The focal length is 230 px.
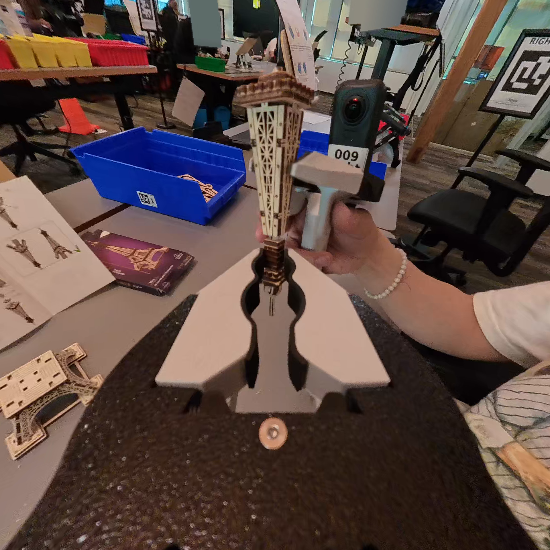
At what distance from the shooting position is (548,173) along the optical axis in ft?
8.908

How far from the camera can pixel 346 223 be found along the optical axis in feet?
0.582

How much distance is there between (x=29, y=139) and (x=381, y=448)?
3777 millimetres

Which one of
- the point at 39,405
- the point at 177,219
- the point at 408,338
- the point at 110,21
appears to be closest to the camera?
the point at 39,405

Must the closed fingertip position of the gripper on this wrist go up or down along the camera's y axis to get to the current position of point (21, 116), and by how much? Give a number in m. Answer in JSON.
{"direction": "up", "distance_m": 0.996}

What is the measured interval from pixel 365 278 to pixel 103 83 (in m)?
2.142

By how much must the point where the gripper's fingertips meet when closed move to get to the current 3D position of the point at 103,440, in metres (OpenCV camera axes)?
(-0.039, 0.052, -0.100)

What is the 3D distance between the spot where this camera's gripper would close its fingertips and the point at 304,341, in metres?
0.085

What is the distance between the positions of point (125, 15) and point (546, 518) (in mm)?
6743

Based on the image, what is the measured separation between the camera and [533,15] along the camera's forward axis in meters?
4.251

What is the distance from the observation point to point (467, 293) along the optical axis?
154.3 centimetres

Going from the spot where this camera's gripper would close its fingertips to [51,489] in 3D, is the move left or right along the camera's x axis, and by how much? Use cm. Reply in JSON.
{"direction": "left", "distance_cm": 4.4}

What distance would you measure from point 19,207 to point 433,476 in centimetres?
44.8

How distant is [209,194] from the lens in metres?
0.569

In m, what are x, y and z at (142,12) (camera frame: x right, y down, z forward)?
(-1.368, -2.717, 2.388)

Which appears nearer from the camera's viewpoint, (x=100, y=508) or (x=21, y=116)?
(x=100, y=508)

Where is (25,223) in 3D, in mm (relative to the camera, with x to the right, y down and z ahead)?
(-320, -66, 296)

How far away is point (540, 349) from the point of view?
0.892 ft

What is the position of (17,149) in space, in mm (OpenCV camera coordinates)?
(-2045, -998, 1829)

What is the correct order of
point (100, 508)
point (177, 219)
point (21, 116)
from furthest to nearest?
point (21, 116) → point (177, 219) → point (100, 508)

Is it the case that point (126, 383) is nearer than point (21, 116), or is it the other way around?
point (126, 383)

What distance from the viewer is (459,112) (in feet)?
12.909

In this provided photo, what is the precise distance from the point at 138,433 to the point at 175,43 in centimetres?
398.1

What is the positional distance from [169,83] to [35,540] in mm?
5973

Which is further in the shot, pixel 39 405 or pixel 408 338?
pixel 408 338

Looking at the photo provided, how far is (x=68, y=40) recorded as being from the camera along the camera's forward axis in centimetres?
133.5

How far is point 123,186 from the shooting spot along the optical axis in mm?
485
